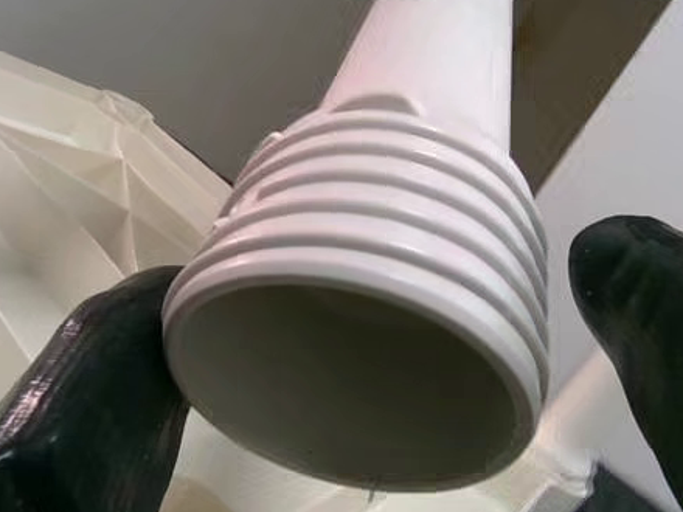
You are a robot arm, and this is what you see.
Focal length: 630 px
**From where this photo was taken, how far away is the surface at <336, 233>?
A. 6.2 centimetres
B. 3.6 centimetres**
A

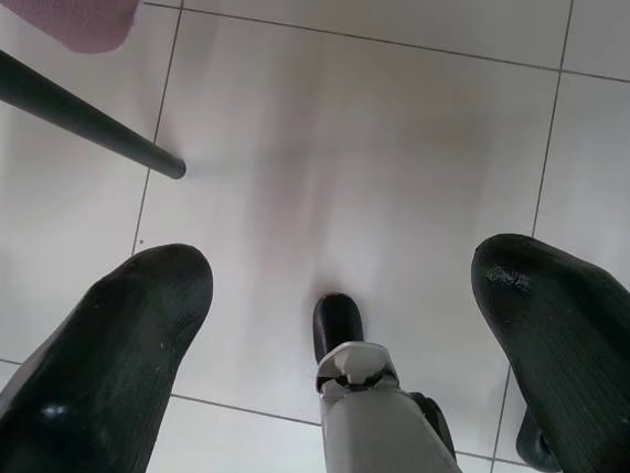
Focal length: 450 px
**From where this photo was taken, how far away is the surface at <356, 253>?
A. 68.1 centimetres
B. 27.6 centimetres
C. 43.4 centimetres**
A

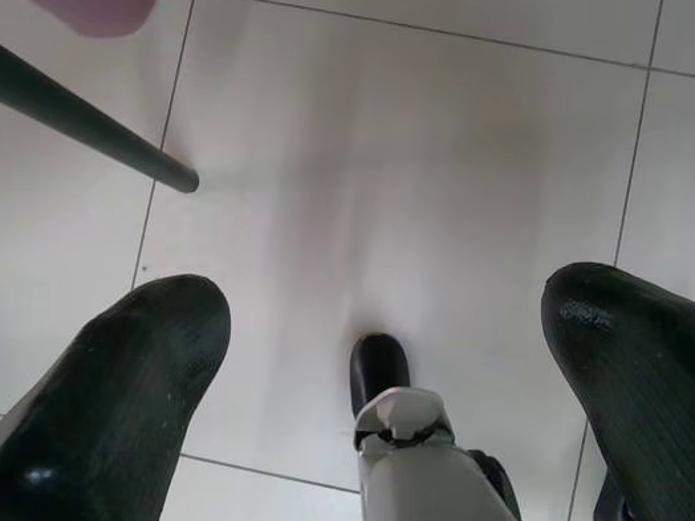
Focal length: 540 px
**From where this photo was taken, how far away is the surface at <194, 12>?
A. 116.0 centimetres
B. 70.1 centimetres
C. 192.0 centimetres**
B

